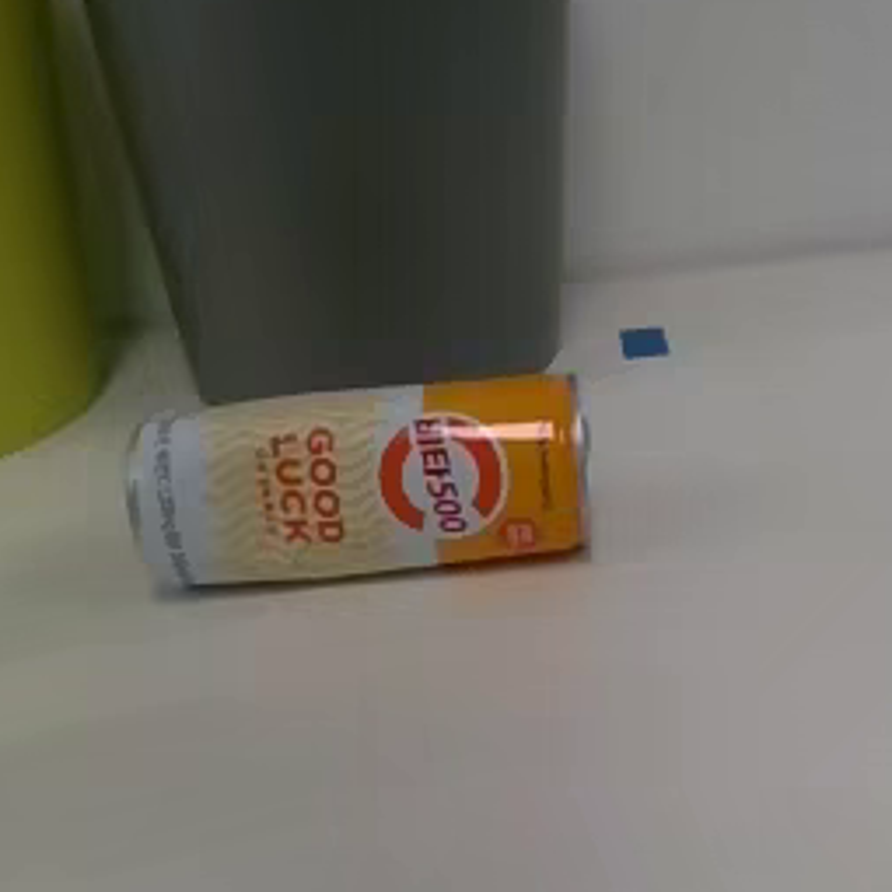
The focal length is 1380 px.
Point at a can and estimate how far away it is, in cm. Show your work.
Position in the image: (358, 487)
Opposite edges: (131, 508), (587, 464)
Span in the image = sqrt((587 - 131)^2 + (508 - 464)^2) = 458 px
Physical span ≈ 13.2 cm
Distance from the camera = focal length * physical span / span in the image = 1380 * 13.2 / 458 = 39.8 cm
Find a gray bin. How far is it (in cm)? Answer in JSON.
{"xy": [327, 57], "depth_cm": 45.8}
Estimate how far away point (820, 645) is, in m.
0.35
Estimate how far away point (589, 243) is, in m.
0.68
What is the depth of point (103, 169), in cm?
63.9
